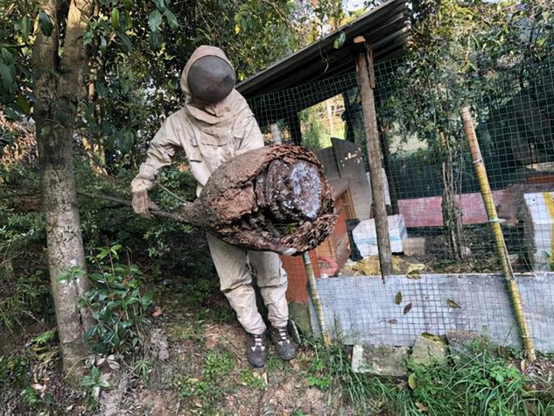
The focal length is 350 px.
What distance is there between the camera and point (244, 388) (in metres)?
2.52

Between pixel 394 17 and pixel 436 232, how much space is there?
254cm

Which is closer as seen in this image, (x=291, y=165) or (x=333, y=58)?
(x=291, y=165)

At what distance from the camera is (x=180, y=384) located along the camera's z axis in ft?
7.99

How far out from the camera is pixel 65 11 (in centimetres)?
247

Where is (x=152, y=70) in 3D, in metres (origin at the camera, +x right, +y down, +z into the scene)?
(-1.12, -1.24, 3.14)

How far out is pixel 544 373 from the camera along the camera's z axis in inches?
88.7

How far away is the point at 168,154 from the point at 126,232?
1494 mm

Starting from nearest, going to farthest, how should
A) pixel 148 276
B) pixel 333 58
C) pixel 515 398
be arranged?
pixel 515 398 → pixel 333 58 → pixel 148 276

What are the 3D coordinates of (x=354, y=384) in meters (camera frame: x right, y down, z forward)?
(0.56, 1.27, 2.52)

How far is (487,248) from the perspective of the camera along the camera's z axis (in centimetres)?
351

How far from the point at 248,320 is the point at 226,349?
37 centimetres

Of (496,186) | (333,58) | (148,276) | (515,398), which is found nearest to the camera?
(515,398)

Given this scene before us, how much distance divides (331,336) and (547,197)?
2118 millimetres

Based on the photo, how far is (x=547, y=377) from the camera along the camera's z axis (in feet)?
7.30

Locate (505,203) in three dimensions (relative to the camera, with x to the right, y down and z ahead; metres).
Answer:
(2.52, -0.05, 3.85)

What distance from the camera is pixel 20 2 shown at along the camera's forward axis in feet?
5.81

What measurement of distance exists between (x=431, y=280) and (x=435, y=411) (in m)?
0.84

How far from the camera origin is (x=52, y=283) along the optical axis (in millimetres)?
2346

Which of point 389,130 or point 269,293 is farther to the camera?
point 389,130

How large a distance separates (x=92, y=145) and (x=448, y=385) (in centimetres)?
360

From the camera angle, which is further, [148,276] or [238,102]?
[148,276]

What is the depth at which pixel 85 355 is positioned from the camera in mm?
2384
